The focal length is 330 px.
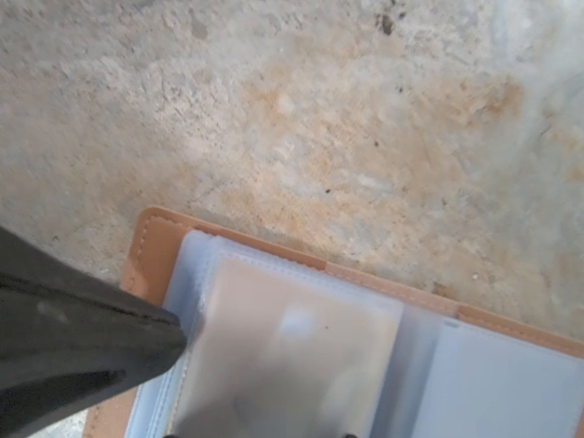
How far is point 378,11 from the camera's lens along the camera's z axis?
0.396 feet

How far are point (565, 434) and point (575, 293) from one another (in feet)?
0.144

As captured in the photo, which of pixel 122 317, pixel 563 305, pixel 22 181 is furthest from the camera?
pixel 563 305

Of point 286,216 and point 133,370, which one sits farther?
point 286,216

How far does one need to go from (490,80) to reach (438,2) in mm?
29

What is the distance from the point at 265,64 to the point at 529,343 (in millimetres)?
122

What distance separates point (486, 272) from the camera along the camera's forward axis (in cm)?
11.8

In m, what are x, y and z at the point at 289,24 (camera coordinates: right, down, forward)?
(-0.002, -0.057, 0.115)

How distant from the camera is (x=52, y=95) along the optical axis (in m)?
0.101

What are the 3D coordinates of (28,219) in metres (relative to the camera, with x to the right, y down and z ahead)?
(-0.082, 0.000, 0.096)

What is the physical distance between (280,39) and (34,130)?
0.081m

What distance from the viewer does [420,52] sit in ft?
0.399

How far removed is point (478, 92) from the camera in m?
0.124

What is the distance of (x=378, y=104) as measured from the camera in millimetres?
118

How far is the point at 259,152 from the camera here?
110mm

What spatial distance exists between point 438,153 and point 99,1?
0.117 metres

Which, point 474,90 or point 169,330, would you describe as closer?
point 169,330

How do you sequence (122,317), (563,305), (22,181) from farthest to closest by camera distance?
(563,305) → (22,181) → (122,317)

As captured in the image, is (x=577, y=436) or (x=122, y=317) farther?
(x=577, y=436)

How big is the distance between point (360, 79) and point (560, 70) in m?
0.067

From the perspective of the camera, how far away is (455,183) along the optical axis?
119 millimetres

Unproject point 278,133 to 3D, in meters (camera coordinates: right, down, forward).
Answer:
(-0.005, -0.025, 0.111)

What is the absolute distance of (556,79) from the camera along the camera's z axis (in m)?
0.128
